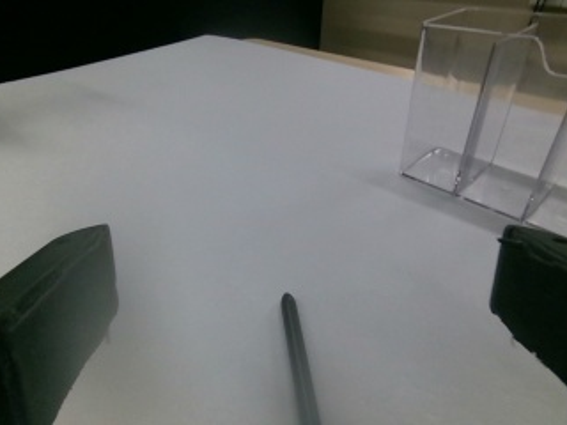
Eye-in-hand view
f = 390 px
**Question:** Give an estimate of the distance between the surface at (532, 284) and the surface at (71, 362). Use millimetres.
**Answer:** 89 millimetres

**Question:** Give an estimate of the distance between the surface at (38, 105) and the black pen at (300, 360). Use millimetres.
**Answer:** 431 millimetres

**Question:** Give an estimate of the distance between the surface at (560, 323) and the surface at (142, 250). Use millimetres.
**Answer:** 199 millimetres

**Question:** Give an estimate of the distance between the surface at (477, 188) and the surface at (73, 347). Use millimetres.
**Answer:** 236 millimetres

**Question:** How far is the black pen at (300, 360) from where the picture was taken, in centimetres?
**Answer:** 16.0 centimetres

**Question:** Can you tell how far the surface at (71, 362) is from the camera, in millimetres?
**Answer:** 69 millimetres

